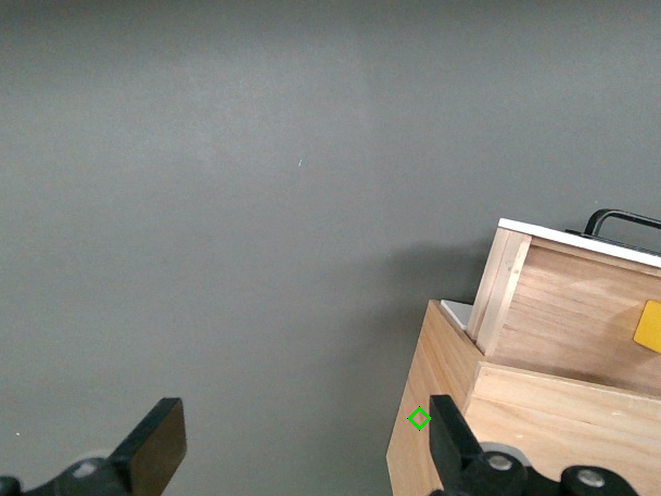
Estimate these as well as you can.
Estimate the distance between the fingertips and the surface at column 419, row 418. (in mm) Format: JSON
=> {"result_mm": 395}
